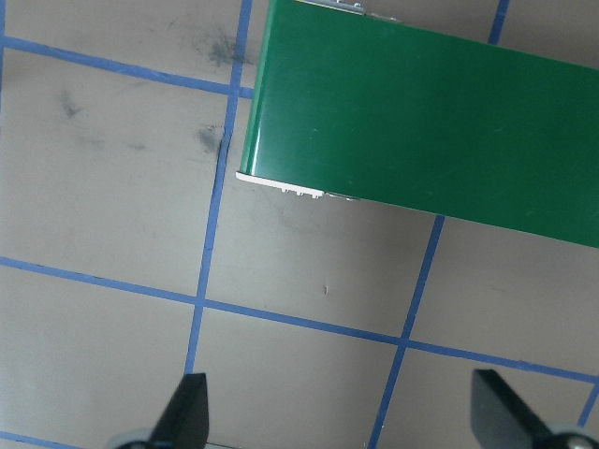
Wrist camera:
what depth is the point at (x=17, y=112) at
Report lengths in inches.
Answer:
About 17.8 in.
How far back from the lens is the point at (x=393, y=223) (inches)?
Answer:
Its depth is about 18.5 in.
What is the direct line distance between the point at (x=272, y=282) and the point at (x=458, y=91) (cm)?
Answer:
I get 27.4 cm.
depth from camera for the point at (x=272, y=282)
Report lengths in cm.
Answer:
Approximately 49.2 cm.
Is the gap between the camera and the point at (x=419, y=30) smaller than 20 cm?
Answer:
no
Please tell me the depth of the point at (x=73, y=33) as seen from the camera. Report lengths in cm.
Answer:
About 43.2 cm.
